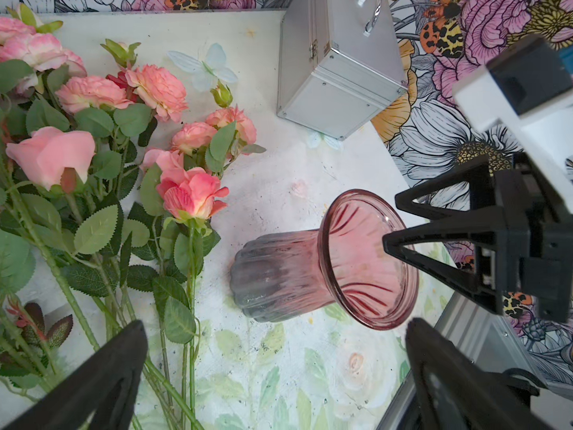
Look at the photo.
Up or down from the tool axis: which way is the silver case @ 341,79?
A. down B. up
B
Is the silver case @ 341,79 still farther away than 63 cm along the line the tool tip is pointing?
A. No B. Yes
A
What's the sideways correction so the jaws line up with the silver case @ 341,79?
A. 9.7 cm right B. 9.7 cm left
A
